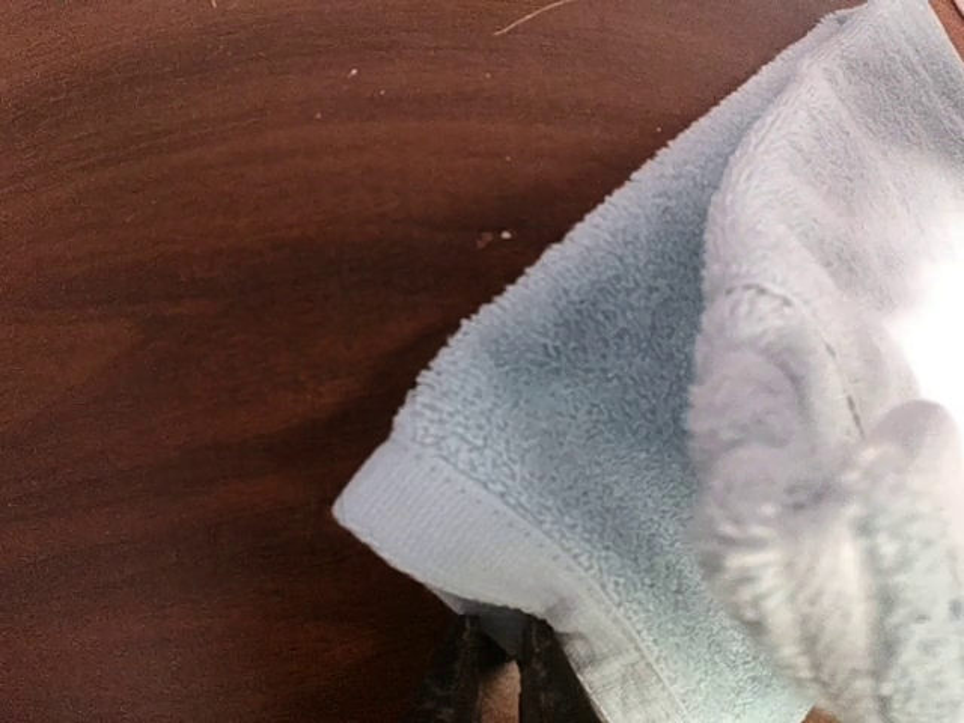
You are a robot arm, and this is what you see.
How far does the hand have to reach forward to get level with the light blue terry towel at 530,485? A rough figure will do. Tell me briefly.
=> 10 mm or so.
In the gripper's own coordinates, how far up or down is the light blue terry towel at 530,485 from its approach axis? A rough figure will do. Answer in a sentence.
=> Shift 32 mm up.
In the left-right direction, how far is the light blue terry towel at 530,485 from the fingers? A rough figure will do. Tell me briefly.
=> Looks like 5 mm to the right.
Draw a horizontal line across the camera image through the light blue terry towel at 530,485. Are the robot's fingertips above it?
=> No.
